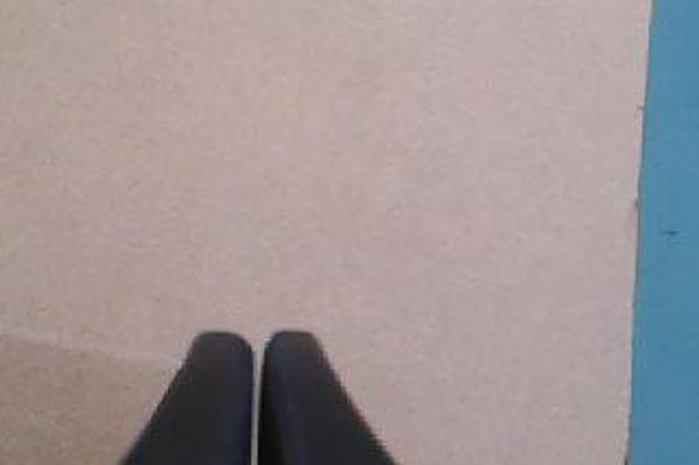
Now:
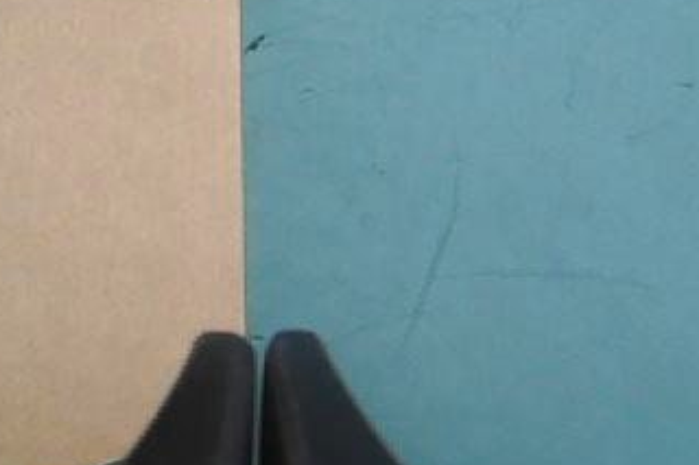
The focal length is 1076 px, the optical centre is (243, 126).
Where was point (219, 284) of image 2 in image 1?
hidden
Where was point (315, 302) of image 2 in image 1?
hidden
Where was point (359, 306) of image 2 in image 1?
hidden
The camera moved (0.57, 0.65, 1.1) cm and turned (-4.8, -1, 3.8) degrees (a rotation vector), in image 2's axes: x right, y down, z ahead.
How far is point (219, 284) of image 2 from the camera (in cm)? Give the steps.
Same point in image 1: hidden, so can't triangulate
Estimated depth ≈ 24.1 cm
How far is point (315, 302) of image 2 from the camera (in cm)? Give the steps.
Same point in image 1: hidden, so can't triangulate
Estimated depth ≈ 24.1 cm
